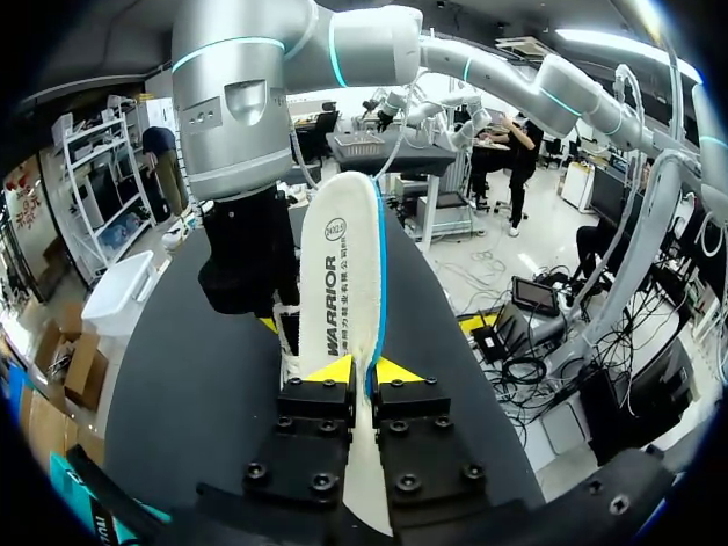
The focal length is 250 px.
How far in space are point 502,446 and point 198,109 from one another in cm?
46.5

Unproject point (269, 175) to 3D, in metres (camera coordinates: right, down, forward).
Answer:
(-0.072, -0.074, 0.166)

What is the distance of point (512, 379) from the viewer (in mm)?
876

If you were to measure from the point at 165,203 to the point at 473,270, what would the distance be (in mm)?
3990

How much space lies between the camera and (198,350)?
0.349 meters

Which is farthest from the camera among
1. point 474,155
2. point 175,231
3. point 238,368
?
point 474,155

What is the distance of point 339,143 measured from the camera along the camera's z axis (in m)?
1.235

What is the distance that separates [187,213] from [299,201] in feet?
2.310

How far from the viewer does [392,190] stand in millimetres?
2347

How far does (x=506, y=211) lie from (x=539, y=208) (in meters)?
0.712

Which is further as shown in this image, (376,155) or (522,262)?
(522,262)

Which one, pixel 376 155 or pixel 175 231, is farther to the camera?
pixel 175 231

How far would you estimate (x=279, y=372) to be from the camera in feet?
1.079

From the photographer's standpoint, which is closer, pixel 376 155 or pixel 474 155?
pixel 376 155

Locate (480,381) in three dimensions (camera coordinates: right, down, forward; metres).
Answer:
(0.169, 0.159, 0.302)

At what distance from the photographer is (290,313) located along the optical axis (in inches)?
10.22

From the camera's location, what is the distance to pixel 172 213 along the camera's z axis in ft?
8.951

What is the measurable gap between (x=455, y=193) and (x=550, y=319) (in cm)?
129.3

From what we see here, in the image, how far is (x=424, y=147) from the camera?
144.2cm

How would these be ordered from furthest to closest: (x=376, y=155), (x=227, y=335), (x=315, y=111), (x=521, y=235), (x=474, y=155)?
(x=315, y=111) → (x=521, y=235) → (x=474, y=155) → (x=376, y=155) → (x=227, y=335)

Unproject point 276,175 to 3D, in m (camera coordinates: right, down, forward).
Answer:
(-0.069, -0.077, 0.174)

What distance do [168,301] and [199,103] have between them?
20.25 inches

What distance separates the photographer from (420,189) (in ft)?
6.919
